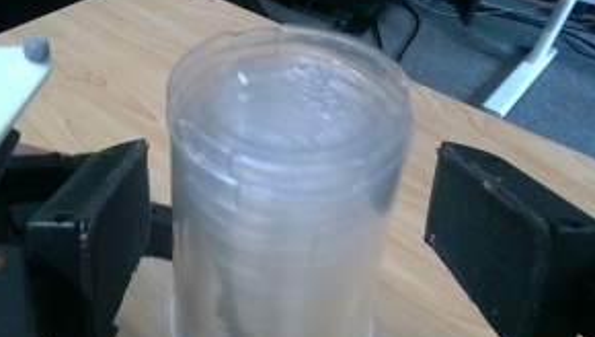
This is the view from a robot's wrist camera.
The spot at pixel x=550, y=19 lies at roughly 145.3 cm from the camera.
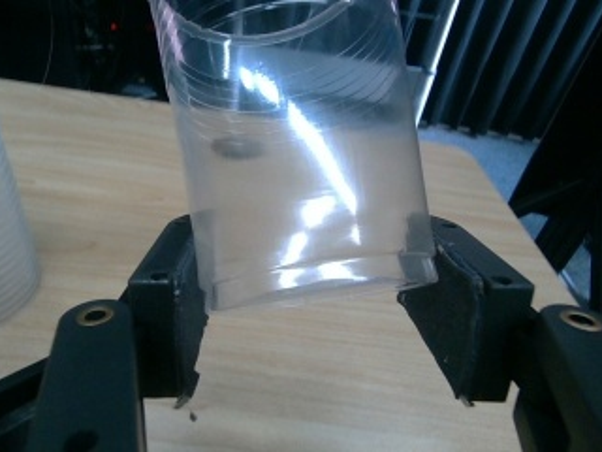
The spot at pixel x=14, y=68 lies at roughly 129.3 cm from the camera.
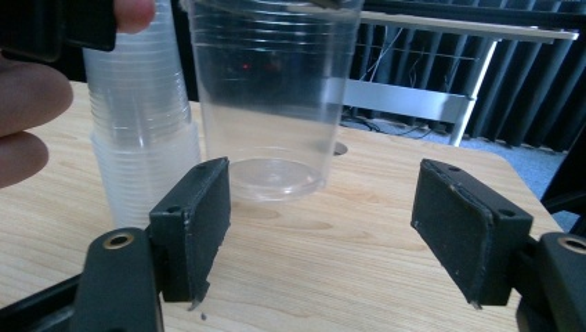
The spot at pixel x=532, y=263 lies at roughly 6.4 cm from the camera.
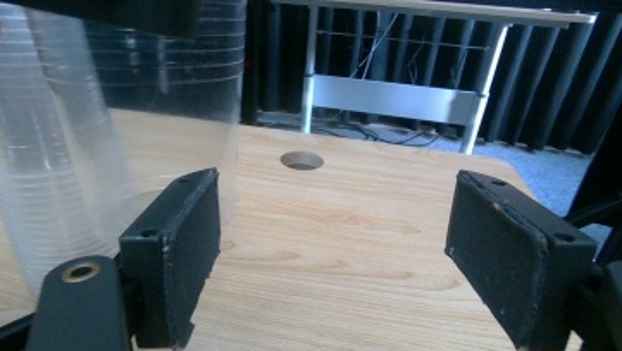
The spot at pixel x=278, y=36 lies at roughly 210.6 cm from the camera.
